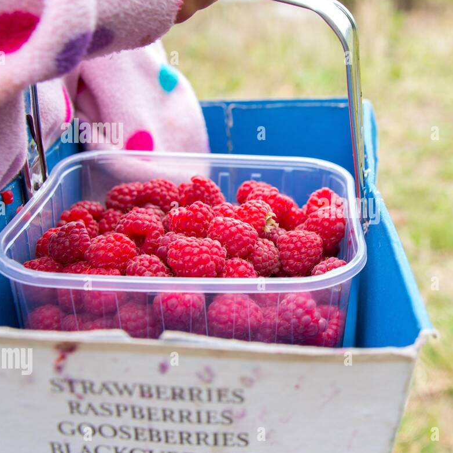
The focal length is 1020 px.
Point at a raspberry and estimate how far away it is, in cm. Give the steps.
Pixel: (195, 257)
Endpoints: (166, 255), (225, 258)
Size in pixels = √((225 − 166)² + (258 − 255)²) = 59 px
Actual size ≈ 2.9 cm
Depth = focal length × actual size ÷ size in pixels = 1020 × 2.9 ÷ 59 = 50.1 cm
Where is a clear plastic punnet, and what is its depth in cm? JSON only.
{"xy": [183, 294], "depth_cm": 46.8}
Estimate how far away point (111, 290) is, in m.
0.465
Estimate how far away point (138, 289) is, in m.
0.463
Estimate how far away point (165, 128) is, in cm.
65.1
